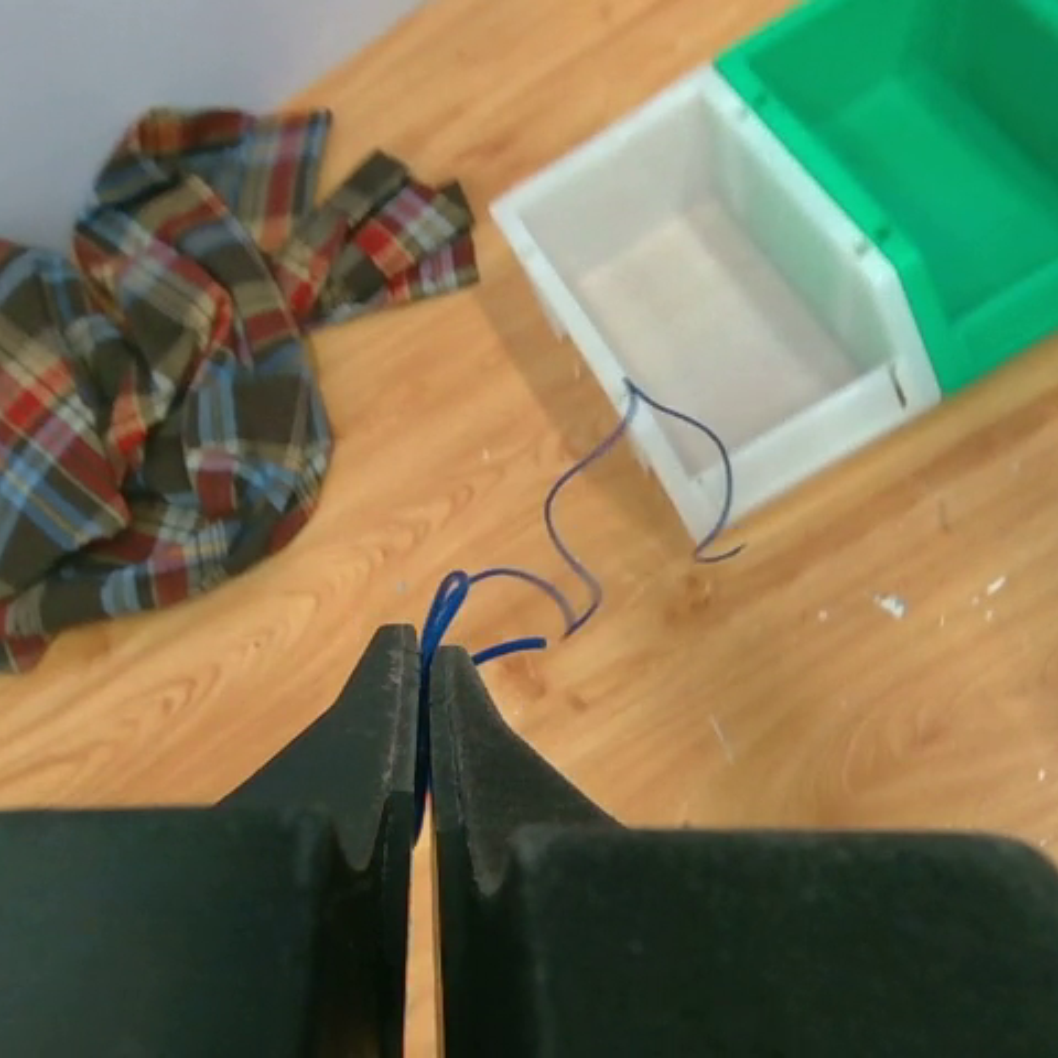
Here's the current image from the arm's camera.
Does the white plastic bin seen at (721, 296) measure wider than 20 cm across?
no
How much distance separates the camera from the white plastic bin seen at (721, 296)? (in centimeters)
48.2
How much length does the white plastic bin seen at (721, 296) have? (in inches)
7.2
